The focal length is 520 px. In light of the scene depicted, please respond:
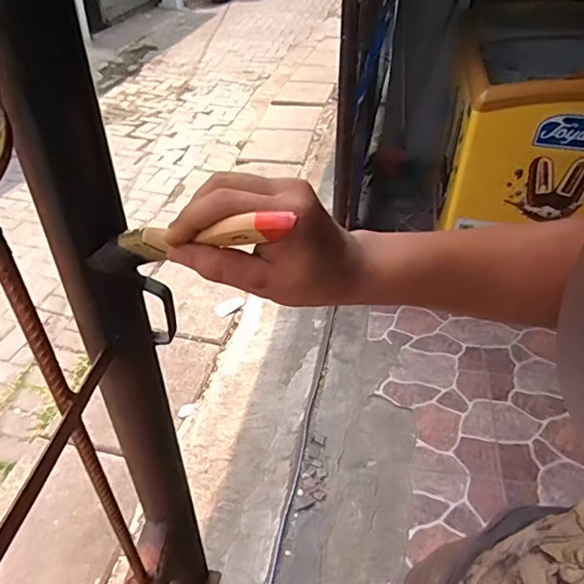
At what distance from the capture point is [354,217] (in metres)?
2.562

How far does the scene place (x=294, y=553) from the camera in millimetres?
1319

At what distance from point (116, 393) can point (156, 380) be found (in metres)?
0.038

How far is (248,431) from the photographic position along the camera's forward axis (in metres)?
1.722

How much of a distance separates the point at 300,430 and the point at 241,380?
0.400m

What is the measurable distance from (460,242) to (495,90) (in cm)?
144.6

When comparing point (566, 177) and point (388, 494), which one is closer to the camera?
point (388, 494)

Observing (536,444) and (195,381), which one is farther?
(195,381)

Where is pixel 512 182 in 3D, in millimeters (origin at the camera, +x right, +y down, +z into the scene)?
(732, -362, 1712)

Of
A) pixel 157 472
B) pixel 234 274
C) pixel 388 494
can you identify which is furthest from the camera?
pixel 388 494

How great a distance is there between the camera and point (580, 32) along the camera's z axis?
2.102m

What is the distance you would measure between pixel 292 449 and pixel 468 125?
1154mm

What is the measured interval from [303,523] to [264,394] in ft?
1.760

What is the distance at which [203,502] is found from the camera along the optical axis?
60.25 inches

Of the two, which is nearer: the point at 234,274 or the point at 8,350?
the point at 234,274

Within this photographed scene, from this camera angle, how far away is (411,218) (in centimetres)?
242.9

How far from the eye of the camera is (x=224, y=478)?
1.583 metres

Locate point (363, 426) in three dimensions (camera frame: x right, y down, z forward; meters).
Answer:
(0.221, 0.417, 1.605)

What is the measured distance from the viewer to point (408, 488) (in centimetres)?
141.8

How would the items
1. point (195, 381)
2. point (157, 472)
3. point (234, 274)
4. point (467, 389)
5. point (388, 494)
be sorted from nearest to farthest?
point (234, 274)
point (157, 472)
point (388, 494)
point (467, 389)
point (195, 381)

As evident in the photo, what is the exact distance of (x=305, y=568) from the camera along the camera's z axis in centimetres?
129.1

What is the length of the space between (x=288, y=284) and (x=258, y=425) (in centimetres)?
149.4

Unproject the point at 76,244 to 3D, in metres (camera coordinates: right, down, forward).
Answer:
(-0.148, -0.033, 0.355)
